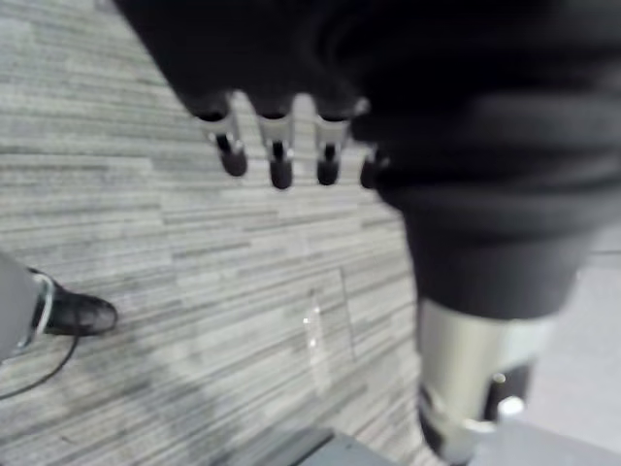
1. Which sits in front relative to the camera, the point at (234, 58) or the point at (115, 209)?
The point at (234, 58).
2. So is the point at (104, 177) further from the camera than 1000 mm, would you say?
no
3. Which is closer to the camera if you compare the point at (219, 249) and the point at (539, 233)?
The point at (539, 233) sits closer.
